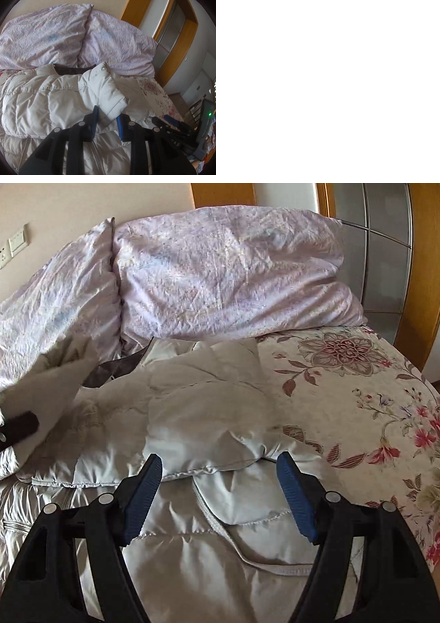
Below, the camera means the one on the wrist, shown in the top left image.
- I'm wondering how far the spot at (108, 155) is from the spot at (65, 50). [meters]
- about 0.405m
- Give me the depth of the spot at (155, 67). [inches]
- about 50.3in
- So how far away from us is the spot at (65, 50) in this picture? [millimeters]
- about 302mm
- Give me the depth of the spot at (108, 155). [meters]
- about 0.146m
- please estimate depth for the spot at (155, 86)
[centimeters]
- about 44.6cm
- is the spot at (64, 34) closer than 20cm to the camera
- no
